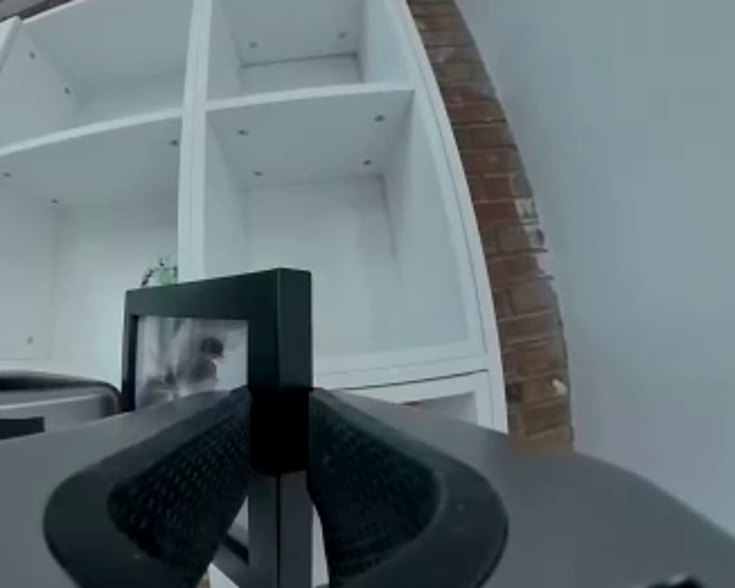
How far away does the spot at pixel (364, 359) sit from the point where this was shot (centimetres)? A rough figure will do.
approx. 33 centimetres

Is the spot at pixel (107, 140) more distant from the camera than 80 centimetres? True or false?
false

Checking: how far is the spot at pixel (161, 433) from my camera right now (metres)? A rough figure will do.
approx. 0.07 metres

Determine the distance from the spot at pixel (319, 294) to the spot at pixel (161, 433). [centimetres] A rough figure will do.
approx. 50 centimetres

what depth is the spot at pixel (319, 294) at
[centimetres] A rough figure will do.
approx. 57 centimetres

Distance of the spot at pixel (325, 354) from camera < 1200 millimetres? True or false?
true

